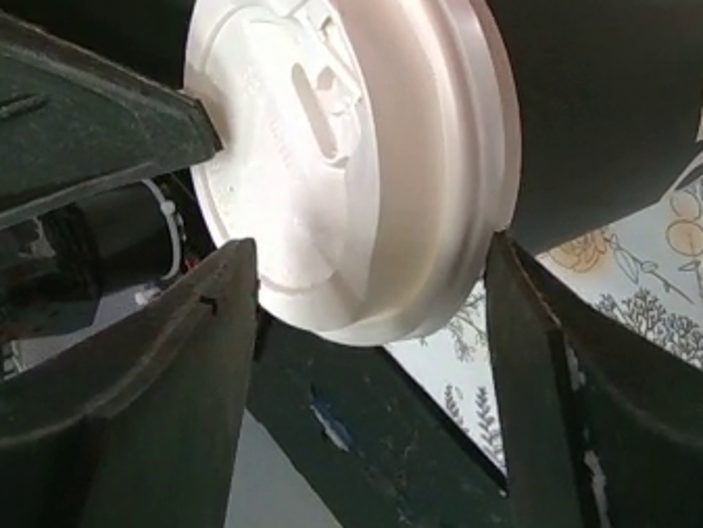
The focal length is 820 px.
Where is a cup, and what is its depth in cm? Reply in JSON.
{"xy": [416, 94], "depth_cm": 13.9}
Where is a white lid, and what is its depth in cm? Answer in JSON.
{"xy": [351, 78], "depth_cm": 13.9}
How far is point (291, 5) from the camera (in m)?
0.149
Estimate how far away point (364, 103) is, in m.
0.137
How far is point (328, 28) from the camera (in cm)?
14.1
